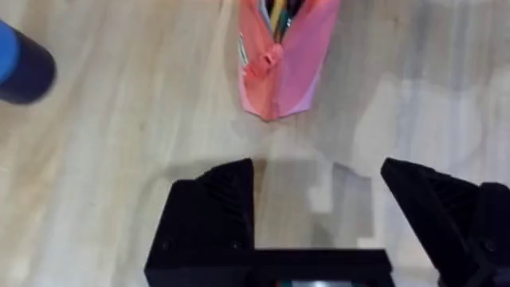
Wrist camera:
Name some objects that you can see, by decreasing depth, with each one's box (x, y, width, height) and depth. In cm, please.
blue and black cylinder: [0, 21, 57, 83], 30.1 cm
pink pencil case: [238, 0, 103, 120], 25.7 cm

